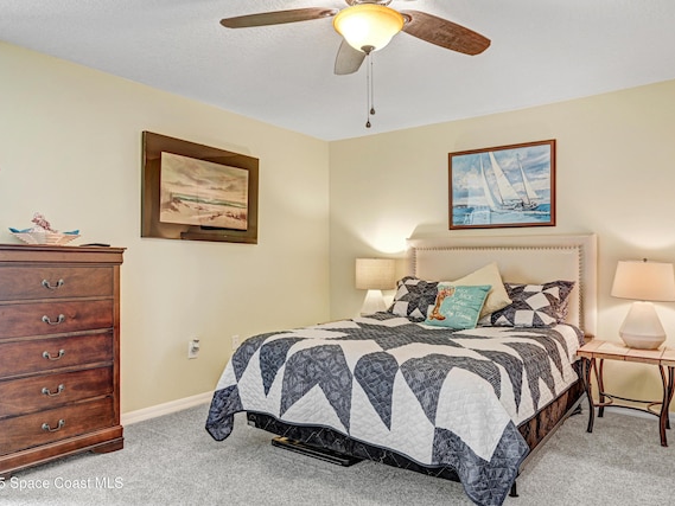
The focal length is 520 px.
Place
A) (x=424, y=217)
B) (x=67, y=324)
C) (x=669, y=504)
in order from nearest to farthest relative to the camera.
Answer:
(x=669, y=504) < (x=67, y=324) < (x=424, y=217)

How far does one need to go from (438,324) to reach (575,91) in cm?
195

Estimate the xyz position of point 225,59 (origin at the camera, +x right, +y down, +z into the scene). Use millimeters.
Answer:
(-677, -1174, 3148)

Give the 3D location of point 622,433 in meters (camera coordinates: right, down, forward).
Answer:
(1.78, 1.12, 3.21)

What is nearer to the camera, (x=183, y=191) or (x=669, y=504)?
(x=669, y=504)

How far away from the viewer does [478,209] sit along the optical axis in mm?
4323

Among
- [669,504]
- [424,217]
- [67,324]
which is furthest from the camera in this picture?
[424,217]

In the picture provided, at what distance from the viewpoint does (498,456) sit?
6.78 feet

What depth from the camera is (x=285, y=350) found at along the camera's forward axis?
2.82 metres

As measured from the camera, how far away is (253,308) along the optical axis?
176 inches

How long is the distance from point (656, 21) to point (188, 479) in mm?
3283

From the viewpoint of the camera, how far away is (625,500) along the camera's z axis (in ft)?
7.57

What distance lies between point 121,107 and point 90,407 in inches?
76.1

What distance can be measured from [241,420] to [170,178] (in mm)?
1771

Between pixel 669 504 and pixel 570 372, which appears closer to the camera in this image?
pixel 669 504

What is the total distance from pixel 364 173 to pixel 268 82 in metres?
1.72

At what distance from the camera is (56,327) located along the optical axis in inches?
108

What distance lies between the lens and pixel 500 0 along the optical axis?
94.3 inches

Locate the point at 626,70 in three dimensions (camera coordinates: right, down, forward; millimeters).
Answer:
(1848, -1166, 3288)

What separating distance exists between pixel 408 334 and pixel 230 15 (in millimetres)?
2032

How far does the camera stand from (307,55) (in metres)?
3.06

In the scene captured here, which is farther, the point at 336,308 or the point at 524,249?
the point at 336,308

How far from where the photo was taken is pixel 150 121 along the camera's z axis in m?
3.65
